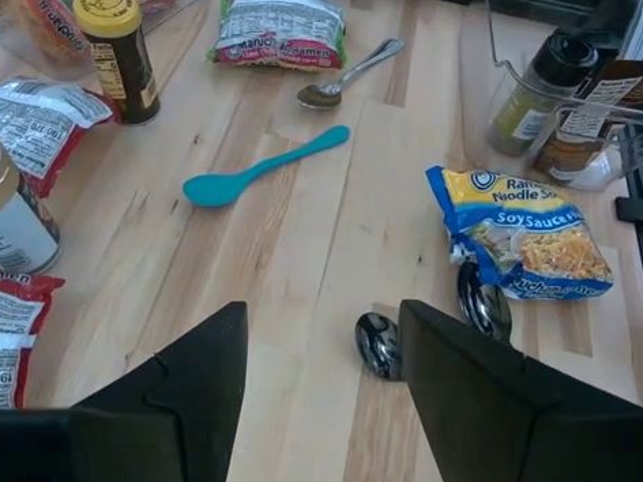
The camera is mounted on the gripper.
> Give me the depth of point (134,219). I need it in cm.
36 centimetres
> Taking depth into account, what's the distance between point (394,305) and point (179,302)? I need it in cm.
17 centimetres
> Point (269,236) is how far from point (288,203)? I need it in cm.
4 centimetres
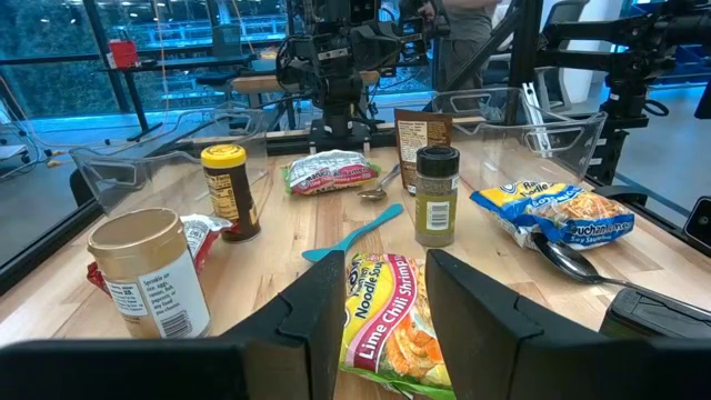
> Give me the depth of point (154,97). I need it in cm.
431 centimetres
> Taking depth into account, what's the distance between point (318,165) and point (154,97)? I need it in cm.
462 centimetres
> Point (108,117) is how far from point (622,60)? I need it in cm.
513 centimetres
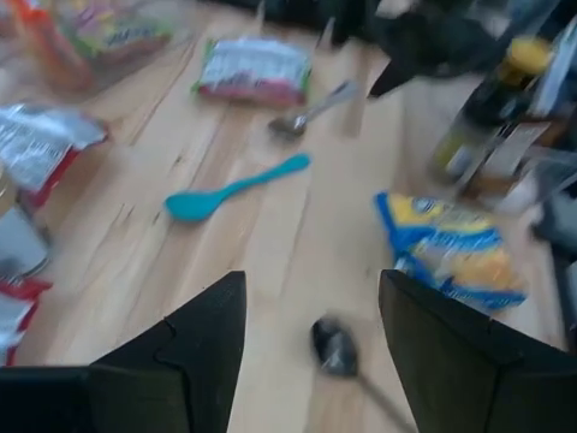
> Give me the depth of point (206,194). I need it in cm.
40 centimetres
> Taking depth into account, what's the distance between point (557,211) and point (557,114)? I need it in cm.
15 centimetres
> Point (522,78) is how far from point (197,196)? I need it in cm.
40 centimetres
